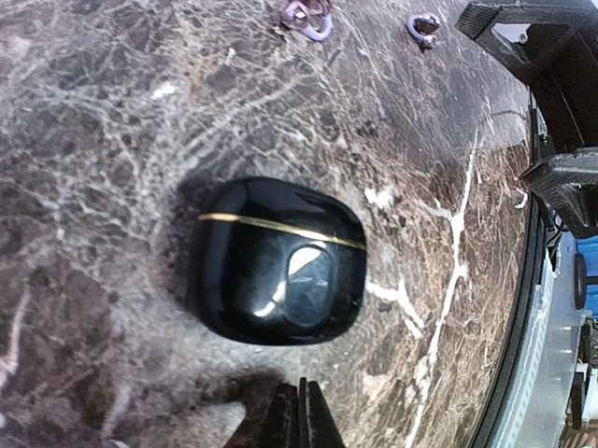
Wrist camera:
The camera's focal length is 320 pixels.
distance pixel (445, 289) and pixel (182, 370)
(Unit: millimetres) Taking depth into account, pixel (445, 289) and pixel (182, 370) are 134 millimetres apart.
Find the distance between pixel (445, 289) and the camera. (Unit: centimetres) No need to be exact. From the lens, pixel (445, 289) is about 15 centimetres away.
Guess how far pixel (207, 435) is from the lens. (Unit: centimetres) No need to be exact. The estimated depth of pixel (207, 435) from the camera is 8 centimetres.
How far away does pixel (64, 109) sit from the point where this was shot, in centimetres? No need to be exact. The z-distance from the camera to pixel (64, 109) is 7 centimetres.
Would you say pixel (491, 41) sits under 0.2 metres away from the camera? yes
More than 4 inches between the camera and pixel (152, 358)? no
